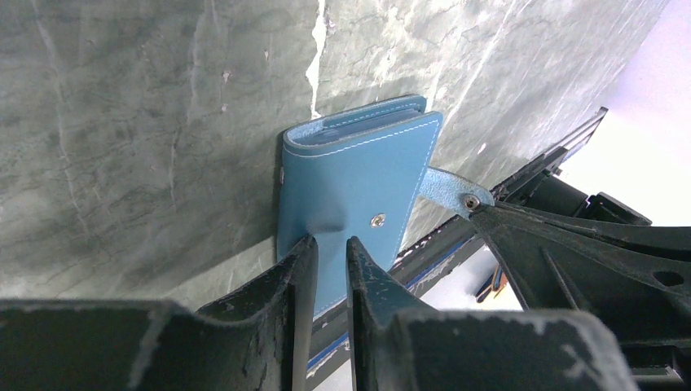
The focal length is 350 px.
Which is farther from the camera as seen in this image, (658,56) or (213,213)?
(658,56)

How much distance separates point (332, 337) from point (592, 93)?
441 millimetres

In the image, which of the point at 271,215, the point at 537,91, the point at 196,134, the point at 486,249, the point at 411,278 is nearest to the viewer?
the point at 196,134

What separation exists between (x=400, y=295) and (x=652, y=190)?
0.727m

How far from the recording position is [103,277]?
0.104m

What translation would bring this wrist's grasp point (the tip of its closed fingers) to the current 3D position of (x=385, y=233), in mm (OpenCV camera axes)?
(27, 1, 29)

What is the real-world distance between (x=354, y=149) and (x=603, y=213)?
39.0 cm

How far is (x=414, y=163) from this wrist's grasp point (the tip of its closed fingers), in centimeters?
4.9

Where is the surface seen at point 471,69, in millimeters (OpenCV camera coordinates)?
(68, -69, 188)

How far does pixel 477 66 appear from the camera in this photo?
19.1 cm

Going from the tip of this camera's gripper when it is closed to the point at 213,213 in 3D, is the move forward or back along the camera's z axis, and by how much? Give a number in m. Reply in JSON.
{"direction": "back", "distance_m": 0.030}

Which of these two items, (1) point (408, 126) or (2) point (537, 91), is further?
(2) point (537, 91)

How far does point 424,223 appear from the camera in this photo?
0.274 m

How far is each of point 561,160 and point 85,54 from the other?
1.823 ft

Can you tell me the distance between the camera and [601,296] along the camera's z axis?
0.158m

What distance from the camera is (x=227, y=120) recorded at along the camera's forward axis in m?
0.103

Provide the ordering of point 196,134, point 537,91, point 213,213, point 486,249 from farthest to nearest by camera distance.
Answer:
1. point 486,249
2. point 537,91
3. point 213,213
4. point 196,134

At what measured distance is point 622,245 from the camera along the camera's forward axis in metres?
0.158

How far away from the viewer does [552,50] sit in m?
0.255

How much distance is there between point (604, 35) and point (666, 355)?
31.0cm

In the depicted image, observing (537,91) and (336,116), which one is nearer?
(336,116)

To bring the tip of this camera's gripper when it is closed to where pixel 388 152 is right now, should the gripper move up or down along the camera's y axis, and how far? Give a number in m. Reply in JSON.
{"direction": "up", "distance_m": 0.035}

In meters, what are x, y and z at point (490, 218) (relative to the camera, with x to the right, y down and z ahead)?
(0.074, 0.011, 0.178)

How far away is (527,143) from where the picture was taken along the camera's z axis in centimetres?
35.8

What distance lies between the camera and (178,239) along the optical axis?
0.379ft

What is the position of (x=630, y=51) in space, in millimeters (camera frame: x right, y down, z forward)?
(382, -195, 464)

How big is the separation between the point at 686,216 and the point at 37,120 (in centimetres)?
80.5
